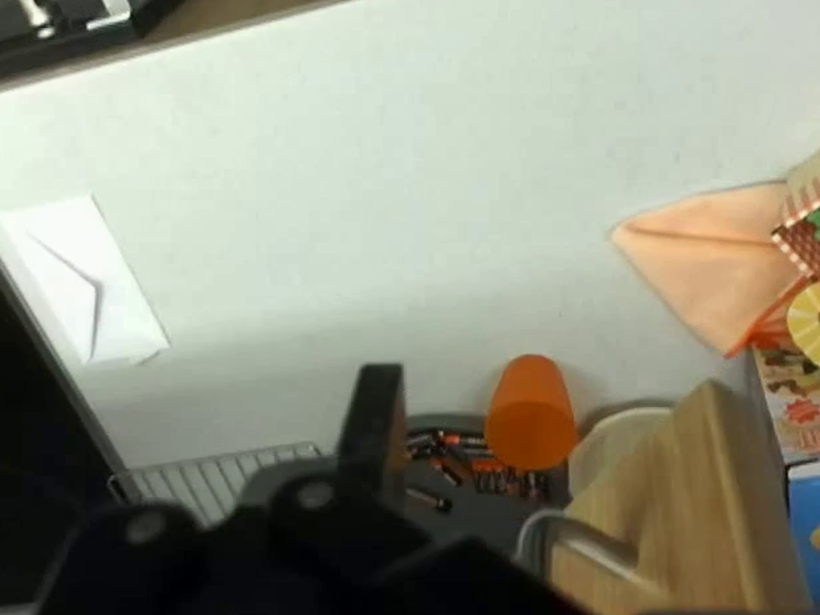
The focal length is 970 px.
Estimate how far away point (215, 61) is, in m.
0.751
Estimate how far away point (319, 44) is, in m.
0.736
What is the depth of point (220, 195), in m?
0.815
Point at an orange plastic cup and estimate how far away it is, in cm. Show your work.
Position in the image: (529, 418)
Edges: (531, 355), (531, 469)
Size in pixels = 469 - 355 = 114 px
True size ≈ 9.9 cm
Distance = focal length * true size / size in pixels = 970 * 9.9 / 114 = 84.2 cm
